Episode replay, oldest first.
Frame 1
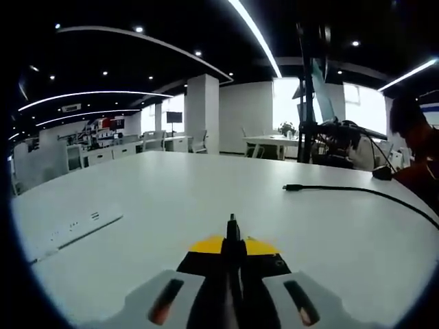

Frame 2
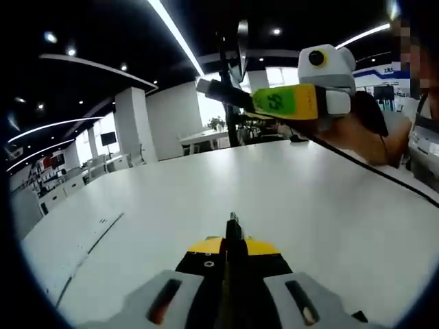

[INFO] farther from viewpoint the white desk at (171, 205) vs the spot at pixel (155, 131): spot at pixel (155, 131)
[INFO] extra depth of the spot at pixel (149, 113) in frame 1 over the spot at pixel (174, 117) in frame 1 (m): 1.53
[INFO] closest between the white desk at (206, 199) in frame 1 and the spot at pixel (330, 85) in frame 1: white desk at (206, 199) in frame 1
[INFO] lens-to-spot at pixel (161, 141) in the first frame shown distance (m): 2.20
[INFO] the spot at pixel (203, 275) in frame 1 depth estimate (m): 0.07
